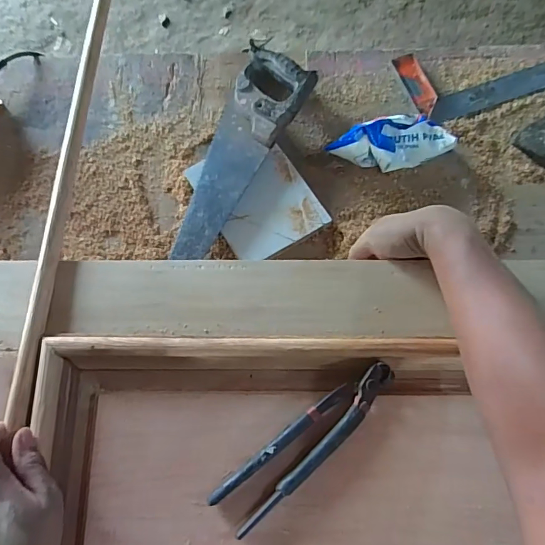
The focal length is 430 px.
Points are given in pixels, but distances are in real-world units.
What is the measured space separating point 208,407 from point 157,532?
0.409 ft

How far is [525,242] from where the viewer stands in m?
0.597

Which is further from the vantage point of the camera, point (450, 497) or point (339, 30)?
point (339, 30)

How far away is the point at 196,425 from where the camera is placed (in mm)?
442

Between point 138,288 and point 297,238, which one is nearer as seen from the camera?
point 138,288

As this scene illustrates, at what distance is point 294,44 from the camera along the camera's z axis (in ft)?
5.828

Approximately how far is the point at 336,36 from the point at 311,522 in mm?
1911

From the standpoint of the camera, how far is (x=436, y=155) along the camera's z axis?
619mm

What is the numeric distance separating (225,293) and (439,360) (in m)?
0.241

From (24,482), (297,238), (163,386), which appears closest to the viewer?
(24,482)

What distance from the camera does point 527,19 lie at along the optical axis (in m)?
1.864

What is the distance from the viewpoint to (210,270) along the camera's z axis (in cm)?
48.0

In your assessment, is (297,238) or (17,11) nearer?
(297,238)

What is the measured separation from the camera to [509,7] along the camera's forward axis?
189.1 centimetres

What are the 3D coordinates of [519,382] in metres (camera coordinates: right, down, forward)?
(0.188, 0.084, 0.324)

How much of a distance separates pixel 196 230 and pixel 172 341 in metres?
0.174

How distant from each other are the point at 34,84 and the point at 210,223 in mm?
370

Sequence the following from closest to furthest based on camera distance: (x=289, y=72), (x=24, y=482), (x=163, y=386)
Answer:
(x=24, y=482)
(x=163, y=386)
(x=289, y=72)

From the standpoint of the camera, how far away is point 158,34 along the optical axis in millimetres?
1857

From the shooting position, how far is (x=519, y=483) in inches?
12.00

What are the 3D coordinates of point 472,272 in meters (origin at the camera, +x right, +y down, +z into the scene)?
(0.182, 0.001, 0.393)

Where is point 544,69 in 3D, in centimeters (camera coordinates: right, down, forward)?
(42.5, -31.7, 68.5)

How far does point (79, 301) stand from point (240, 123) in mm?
330
